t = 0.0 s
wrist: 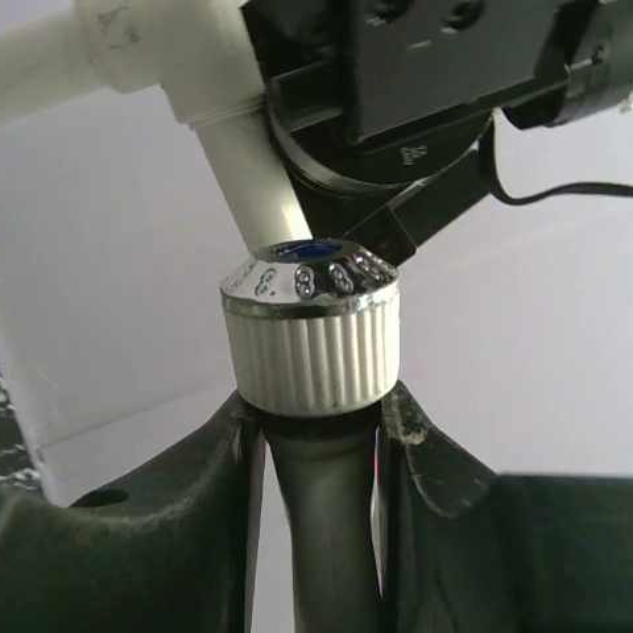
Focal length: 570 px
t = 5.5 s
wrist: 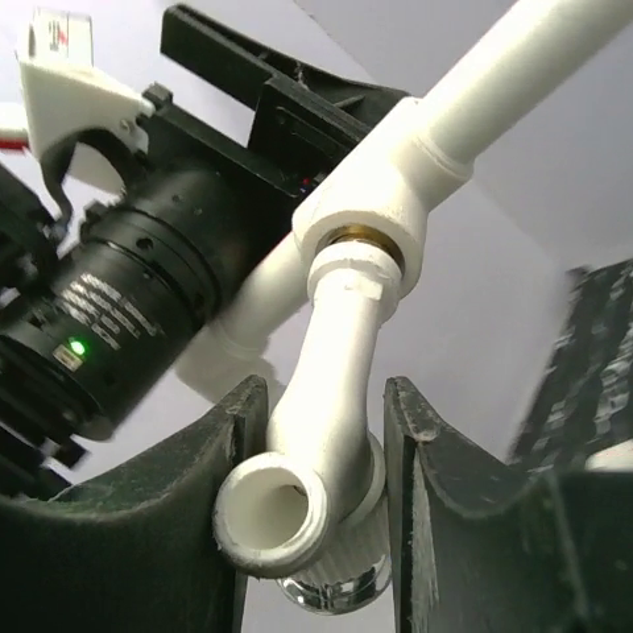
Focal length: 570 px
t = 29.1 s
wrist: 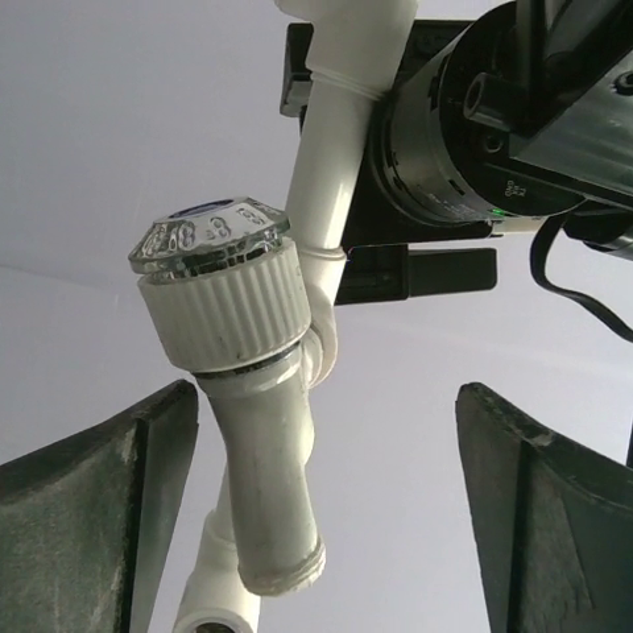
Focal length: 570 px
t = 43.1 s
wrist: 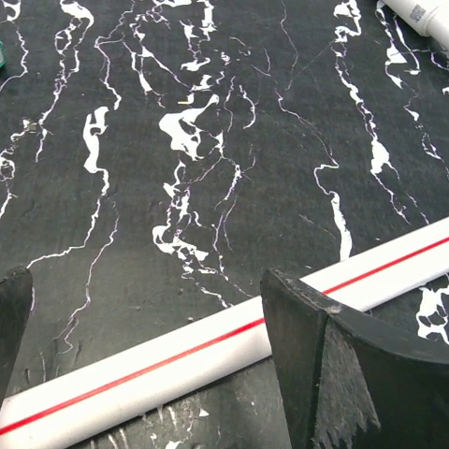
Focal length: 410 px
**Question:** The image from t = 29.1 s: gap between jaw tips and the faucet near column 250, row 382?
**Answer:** 23 mm.

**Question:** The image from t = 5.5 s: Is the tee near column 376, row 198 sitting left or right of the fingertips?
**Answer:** Right.

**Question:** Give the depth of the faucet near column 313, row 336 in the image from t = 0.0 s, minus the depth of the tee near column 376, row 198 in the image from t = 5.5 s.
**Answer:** -67 mm.

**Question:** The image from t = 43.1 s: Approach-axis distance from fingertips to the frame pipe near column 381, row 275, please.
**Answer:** 22 mm.

